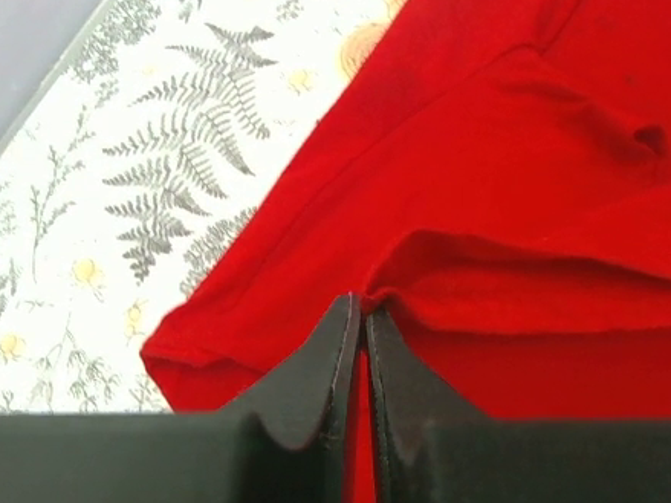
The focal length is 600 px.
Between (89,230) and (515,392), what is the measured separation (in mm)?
242

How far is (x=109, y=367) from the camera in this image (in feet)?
1.010

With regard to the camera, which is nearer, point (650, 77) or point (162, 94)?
point (650, 77)

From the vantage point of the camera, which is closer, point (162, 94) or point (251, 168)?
point (251, 168)

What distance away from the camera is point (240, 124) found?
0.325m

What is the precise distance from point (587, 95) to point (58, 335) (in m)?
0.289

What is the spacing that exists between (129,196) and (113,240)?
0.026m

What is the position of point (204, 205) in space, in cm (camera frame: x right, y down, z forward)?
(-6.8, -2.4, 31.7)

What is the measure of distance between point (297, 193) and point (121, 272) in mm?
108

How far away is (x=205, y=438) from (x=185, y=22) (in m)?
0.368

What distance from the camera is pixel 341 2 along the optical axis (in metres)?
0.327

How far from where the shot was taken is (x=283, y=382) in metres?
0.091

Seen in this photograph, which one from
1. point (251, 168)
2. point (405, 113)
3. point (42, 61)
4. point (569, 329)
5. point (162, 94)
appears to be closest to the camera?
point (569, 329)

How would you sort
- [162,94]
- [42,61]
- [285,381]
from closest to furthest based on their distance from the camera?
[285,381], [162,94], [42,61]

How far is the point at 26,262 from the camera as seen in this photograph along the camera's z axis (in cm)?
34.5

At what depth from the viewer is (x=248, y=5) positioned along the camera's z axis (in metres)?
0.347

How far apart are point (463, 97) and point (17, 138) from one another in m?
0.275

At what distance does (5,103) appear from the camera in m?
0.393

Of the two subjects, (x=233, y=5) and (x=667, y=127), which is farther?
(x=233, y=5)

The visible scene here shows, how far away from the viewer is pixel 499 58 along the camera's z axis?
0.274 m

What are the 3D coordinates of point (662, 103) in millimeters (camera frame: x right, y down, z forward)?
(142, -64, 251)

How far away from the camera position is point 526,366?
0.228 meters

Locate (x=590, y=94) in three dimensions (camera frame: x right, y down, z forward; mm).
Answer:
(114, -70, 259)
